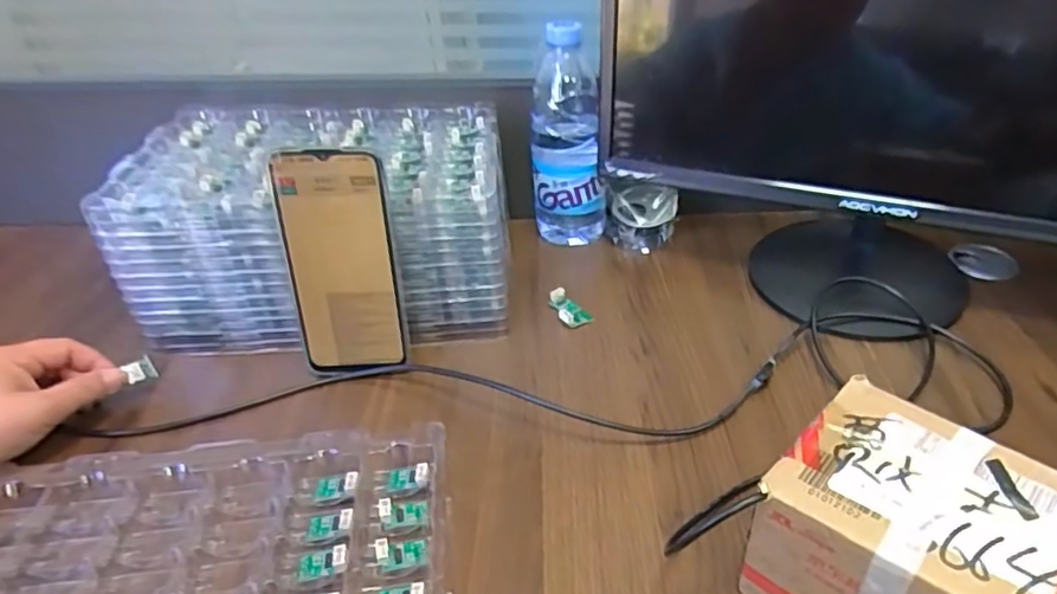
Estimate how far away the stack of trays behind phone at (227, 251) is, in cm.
57.3
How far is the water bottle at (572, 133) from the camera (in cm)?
63.8
